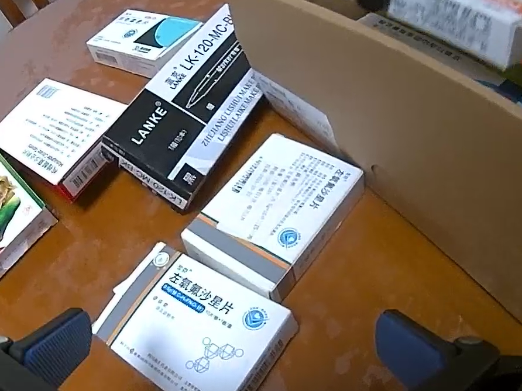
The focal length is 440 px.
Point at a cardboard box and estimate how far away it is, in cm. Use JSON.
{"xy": [276, 213], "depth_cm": 20.5}
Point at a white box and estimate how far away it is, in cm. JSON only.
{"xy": [198, 334], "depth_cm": 17.9}
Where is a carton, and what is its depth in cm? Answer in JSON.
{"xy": [514, 197], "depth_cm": 11.9}
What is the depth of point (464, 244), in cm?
16.5
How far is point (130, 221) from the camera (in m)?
0.250
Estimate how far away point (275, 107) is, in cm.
25.5
